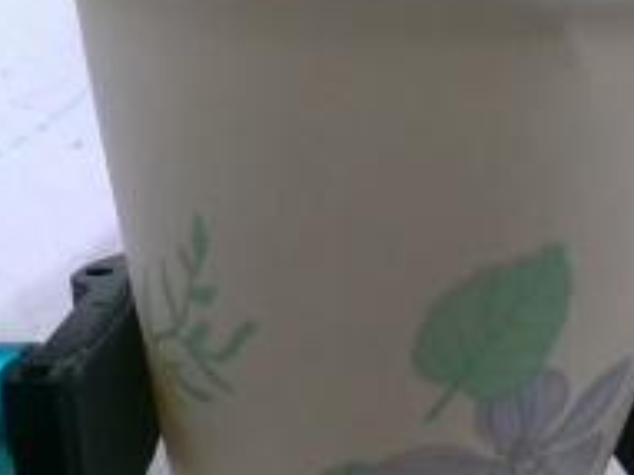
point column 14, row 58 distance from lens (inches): 7.6
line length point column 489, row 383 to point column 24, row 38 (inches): 7.0
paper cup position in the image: column 423, row 280
